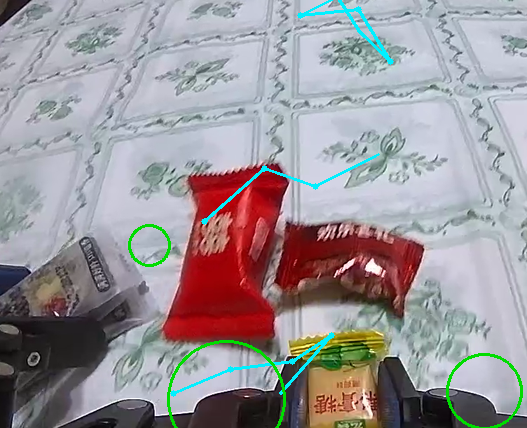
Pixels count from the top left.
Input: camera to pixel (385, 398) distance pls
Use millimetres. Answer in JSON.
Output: {"answer_mm": 109}
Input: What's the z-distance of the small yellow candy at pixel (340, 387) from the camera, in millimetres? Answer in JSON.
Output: {"answer_mm": 135}
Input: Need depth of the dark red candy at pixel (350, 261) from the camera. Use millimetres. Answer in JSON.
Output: {"answer_mm": 182}
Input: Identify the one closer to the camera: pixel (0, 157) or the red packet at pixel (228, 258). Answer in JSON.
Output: {"answer": "red packet at pixel (228, 258)"}
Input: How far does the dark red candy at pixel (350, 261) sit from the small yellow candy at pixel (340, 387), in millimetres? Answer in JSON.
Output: {"answer_mm": 57}
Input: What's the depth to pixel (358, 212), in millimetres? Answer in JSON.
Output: {"answer_mm": 215}
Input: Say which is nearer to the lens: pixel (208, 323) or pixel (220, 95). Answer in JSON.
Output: {"answer": "pixel (208, 323)"}
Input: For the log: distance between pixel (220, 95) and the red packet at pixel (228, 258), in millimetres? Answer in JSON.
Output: {"answer_mm": 137}
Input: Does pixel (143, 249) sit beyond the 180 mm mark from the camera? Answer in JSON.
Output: {"answer": true}
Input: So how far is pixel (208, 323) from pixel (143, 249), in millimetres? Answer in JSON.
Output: {"answer_mm": 58}
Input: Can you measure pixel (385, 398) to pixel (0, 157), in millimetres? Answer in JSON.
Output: {"answer_mm": 280}
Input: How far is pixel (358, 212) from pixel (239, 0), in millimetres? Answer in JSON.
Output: {"answer_mm": 231}
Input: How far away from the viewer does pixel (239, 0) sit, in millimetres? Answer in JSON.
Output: {"answer_mm": 371}
